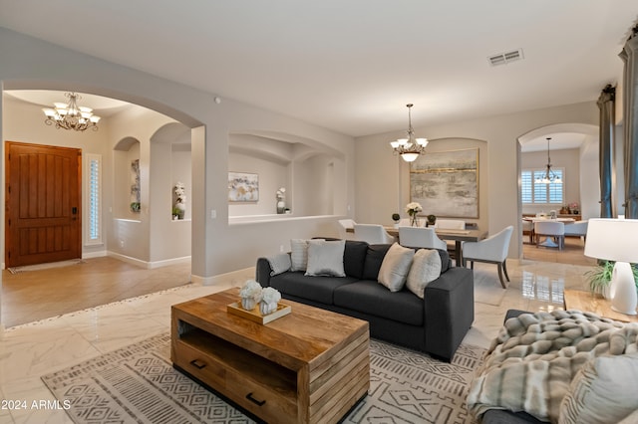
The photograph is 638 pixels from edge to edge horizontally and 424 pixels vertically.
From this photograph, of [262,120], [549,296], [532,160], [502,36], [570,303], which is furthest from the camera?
[532,160]

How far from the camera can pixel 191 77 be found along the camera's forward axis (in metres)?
4.14

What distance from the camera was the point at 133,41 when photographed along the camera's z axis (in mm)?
3207

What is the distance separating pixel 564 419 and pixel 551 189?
12.0 metres

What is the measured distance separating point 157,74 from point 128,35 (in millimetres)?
933

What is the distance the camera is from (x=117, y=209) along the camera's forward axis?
7188mm

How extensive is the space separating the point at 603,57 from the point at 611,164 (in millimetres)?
1769

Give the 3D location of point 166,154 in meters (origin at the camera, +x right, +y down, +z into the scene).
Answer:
(-3.03, -1.14, 6.29)

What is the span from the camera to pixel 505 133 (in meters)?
6.05

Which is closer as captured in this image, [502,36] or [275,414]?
[275,414]

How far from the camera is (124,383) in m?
2.23

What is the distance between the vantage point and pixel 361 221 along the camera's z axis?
7.98 m

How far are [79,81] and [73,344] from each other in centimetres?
270

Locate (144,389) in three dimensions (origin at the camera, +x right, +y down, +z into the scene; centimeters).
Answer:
(-120, 122, 216)

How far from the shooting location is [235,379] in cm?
191

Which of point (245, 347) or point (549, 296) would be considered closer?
point (245, 347)

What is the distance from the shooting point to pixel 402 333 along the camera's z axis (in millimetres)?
2648

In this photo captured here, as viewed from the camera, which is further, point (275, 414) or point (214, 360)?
point (214, 360)

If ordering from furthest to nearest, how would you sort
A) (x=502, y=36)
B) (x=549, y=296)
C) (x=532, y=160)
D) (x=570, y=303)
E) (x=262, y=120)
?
(x=532, y=160) → (x=262, y=120) → (x=549, y=296) → (x=502, y=36) → (x=570, y=303)

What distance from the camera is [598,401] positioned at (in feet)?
3.30

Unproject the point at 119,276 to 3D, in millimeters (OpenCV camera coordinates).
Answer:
(-3390, 1091, 5355)

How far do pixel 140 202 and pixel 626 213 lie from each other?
7.51 meters

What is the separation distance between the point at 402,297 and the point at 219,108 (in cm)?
391
